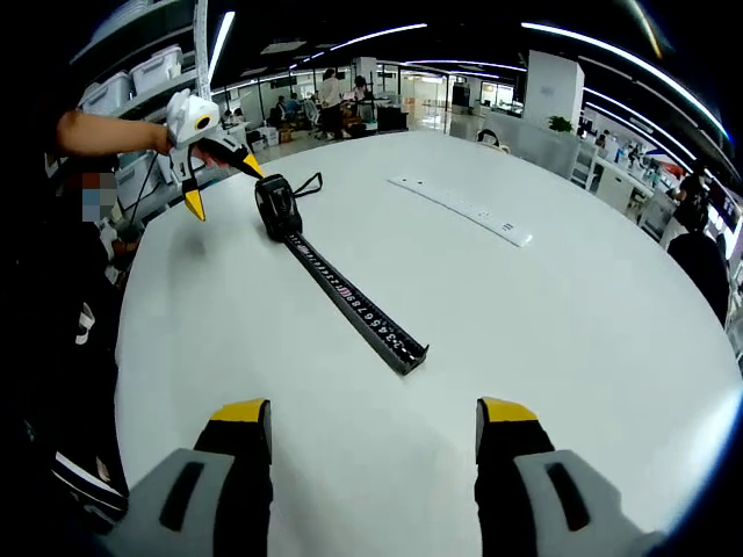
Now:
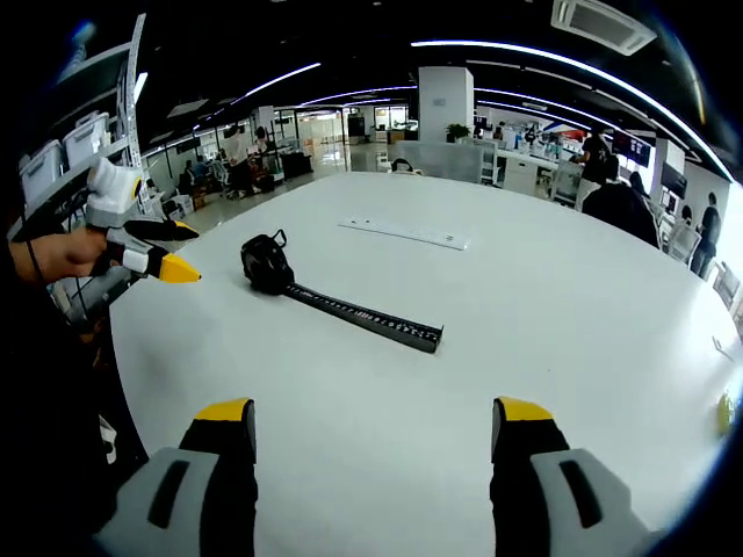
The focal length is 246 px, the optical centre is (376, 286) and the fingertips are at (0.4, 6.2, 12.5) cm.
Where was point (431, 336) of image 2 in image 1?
[408, 353]
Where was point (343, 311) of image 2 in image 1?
[326, 280]
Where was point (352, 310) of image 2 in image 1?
[337, 282]
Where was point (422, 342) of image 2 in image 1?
[392, 358]
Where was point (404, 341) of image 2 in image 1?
[374, 346]
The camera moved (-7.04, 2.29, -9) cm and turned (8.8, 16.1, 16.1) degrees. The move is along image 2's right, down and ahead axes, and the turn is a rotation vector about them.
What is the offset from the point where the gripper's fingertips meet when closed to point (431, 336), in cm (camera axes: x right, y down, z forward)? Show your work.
Same point in image 1: (408, 353)
Lens distortion: small
With the camera's turn undone = (408, 353) rotated by (-8.8, -16.1, -16.1) degrees = (363, 392)
Disparity in x = 363 − 431 = -68 px
Pixels from centre = 363 − 376 = -13 px
Depth = (focal length × move right − pixels from centre × move ahead) ÷ disparity = (246 × (-7.04) − (-13) × (-9)) ÷ (-68) = (-1731.84 − 117) ÷ (-68) = -1848.84 ÷ (-68) = 27.2 cm
Right of the camera ≈ 6.3 cm
Down from the camera ≈ 5.7 cm
From the fingertips = (right, down, depth) − fingertips = (6.3, 5.7, 27.2) − (0.4, 6.2, 12.5) = (5.9, -0.5, 14.7) cm
Between the fingers? no
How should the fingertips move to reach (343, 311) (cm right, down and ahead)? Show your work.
Same point in image 1: (326, 280)
Lens distortion: small
With the camera's turn undone = (326, 280) rotated by (-8.8, -16.1, -16.1) degrees = (253, 345)
Disparity in x = 253 − 343 = -90 px
Pixels from centre = 253 − 376 = -123 px
Depth = (focal length × move right − pixels from centre × move ahead) ÷ disparity = (246 × (-7.04) − (-123) × (-9)) ÷ (-90) = (-1731.84 − 1107) ÷ (-90) = -2838.84 ÷ (-90) = 31.5 cm
Right of the camera = (x − centre x) × depth ÷ focal length = (343 − 376) × 31.5 ÷ 246 = -4.2 cm
Down from the camera = (y − centre y) × depth ÷ focal length = (311 − 286) × 31.5 ÷ 246 = 3.2 cm
From the fingertips = (right, down, depth) − fingertips = (-4.2, 3.2, 31.5) − (0.4, 6.2, 12.5) = (-4.6, -3.0, 19.0) cm
Between the fingers? no
